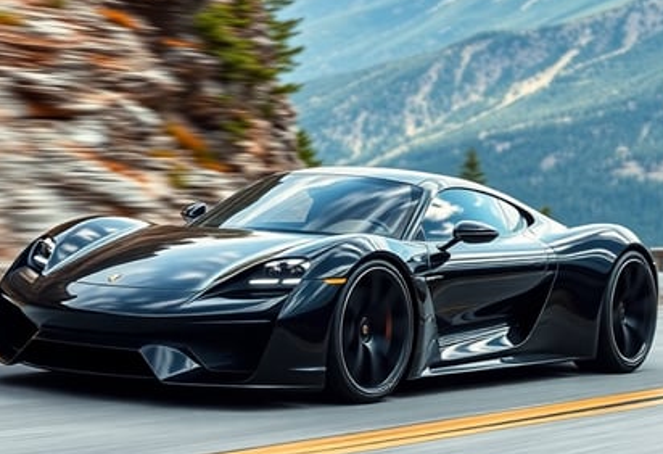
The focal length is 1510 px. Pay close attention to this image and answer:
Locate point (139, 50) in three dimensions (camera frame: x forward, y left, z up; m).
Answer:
(13.02, 1.65, 1.51)

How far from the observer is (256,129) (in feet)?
47.9

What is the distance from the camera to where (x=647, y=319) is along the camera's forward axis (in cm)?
880

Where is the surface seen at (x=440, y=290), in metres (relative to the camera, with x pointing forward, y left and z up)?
(7.07, -0.51, -0.30)

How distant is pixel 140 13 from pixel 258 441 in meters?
8.84

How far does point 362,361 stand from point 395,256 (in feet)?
1.64

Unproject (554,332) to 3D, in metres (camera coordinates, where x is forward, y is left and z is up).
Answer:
(7.97, -1.18, -0.56)

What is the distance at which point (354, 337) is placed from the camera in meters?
6.53

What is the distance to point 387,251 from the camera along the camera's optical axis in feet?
22.0

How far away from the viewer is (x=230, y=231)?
23.1 ft

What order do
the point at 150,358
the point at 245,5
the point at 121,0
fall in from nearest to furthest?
the point at 150,358 → the point at 121,0 → the point at 245,5

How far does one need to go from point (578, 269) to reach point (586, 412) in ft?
4.87

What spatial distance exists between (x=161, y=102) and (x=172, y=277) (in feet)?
23.0

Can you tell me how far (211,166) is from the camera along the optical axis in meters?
13.2

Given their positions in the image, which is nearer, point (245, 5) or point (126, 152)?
point (126, 152)

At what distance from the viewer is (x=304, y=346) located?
620cm

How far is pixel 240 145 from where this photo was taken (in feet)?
46.0

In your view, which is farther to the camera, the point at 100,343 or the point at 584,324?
the point at 584,324

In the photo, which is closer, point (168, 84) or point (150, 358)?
point (150, 358)

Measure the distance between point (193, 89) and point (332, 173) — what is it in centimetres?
631

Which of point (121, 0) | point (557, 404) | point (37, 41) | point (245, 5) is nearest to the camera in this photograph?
point (557, 404)

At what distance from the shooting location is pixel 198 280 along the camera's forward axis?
6218mm

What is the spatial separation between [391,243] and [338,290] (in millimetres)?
570
